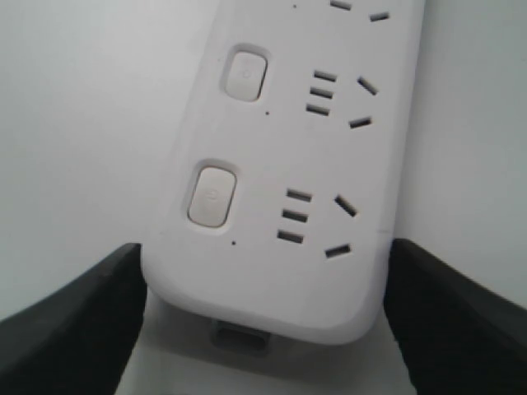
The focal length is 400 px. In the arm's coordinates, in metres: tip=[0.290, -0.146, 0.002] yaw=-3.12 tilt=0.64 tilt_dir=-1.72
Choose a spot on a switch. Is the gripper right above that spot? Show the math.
Switch: at (215, 185)
Spot straight below the gripper: (267, 287)
Error right in the picture ~ -0.016 m
Error up in the picture ~ 0.026 m
Picture right, in the arm's axes = (cos(yaw), sin(yaw)) = (cos(-3.12), sin(-3.12)) = (-1.000, -0.022)
Picture up, in the arm's axes = (-sin(yaw), cos(yaw)) = (0.022, -1.000)
Move = error right * picture right + error up * picture up = -0.016 * (-1.000, -0.022) + 0.026 * (0.022, -1.000) = (0.017, -0.026) m
Target = tip + move = (0.290, -0.146) + (0.017, -0.026) = (0.307, -0.172) m
Length of the move = sqrt(0.017**2 + (-0.026)**2) = 0.031 m
Lined up (within 0.02 m)? 0.031 >= 0.02, so no
